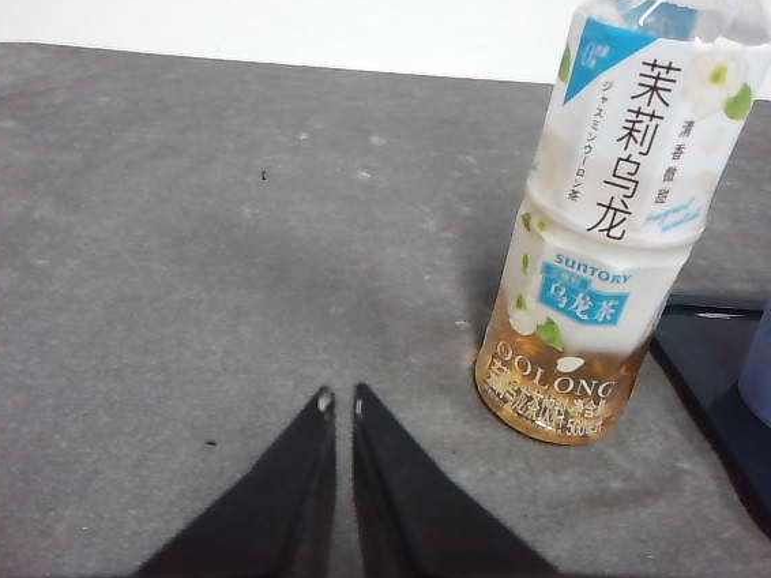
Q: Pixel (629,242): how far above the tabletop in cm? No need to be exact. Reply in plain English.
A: Pixel (629,242) is 11 centimeters above the tabletop.
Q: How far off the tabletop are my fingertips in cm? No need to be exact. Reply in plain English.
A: The tool tip's height over the tabletop is 12 centimeters.
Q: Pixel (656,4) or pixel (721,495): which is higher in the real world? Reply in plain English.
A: Of pixel (656,4) and pixel (721,495), pixel (656,4) is higher.
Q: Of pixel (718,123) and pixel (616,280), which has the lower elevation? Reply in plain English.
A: Of pixel (718,123) and pixel (616,280), pixel (616,280) is lower.
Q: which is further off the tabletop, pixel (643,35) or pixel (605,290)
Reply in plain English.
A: Of pixel (643,35) and pixel (605,290), pixel (643,35) is higher.
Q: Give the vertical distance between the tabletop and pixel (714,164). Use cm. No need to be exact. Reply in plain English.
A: Pixel (714,164) is 14 centimeters above the tabletop.
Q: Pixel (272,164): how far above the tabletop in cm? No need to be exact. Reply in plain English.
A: Measured up from the tabletop, pixel (272,164) is at 0 centimeters.
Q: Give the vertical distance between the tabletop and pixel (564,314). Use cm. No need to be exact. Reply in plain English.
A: Pixel (564,314) is 8 centimeters above the tabletop.
